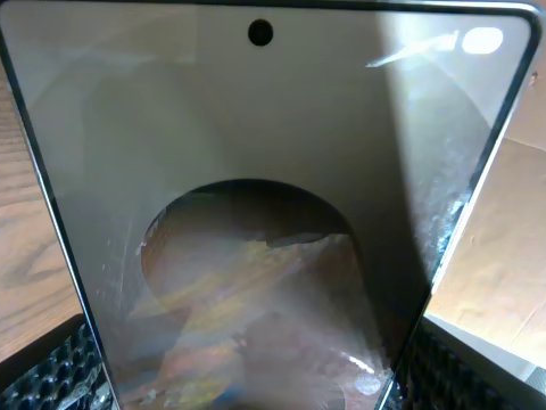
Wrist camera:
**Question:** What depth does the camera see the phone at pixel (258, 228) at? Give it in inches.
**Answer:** 2.9 inches

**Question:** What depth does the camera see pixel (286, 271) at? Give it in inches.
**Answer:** 3.1 inches

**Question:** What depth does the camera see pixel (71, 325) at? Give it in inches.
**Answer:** 3.2 inches

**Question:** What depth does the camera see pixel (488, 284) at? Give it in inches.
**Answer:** 32.0 inches

